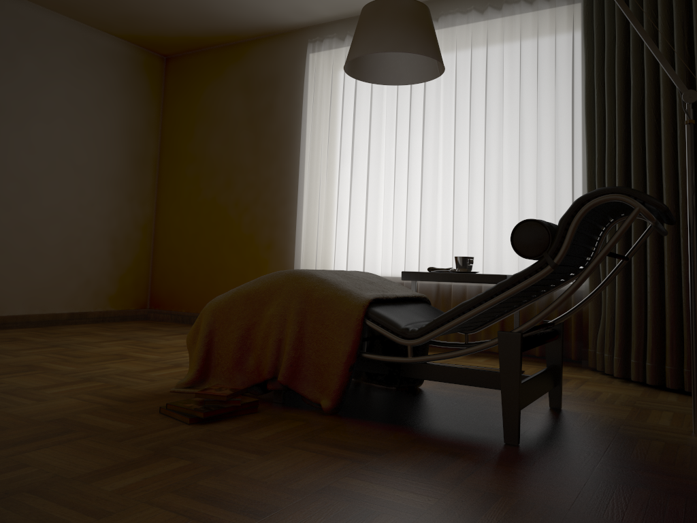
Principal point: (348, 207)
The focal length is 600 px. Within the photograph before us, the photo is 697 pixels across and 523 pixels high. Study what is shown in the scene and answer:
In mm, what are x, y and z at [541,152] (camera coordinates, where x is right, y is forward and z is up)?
(1195, 3722, 337)

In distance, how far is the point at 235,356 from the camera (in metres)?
2.43

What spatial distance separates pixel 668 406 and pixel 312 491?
5.83 ft

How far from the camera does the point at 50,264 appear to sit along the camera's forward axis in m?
4.70

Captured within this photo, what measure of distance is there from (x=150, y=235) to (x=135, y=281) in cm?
45

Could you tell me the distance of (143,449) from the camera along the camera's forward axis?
1679mm

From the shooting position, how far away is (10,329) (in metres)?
4.39

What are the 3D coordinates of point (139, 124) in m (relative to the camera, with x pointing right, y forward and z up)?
(-1.90, 5.47, 0.75)

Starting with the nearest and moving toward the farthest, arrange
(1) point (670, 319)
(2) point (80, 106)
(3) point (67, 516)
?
(3) point (67, 516) < (1) point (670, 319) < (2) point (80, 106)

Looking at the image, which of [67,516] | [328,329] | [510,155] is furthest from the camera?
[510,155]

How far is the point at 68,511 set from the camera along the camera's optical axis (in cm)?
124

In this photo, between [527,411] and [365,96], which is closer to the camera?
[527,411]

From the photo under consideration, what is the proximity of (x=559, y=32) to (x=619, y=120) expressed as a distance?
86 cm

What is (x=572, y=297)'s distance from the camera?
3.53m

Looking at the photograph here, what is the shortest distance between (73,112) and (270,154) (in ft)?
5.37

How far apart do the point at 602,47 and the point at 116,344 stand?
3423 millimetres

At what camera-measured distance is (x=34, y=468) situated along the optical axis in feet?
4.91

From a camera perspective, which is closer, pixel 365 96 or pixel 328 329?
pixel 328 329

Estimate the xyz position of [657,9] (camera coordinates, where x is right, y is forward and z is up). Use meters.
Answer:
(1.58, 3.06, 1.01)

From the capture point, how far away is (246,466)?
1567mm

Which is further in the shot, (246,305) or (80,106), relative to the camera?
(80,106)

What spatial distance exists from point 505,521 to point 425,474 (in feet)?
1.02

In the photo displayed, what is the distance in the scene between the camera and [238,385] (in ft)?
7.27
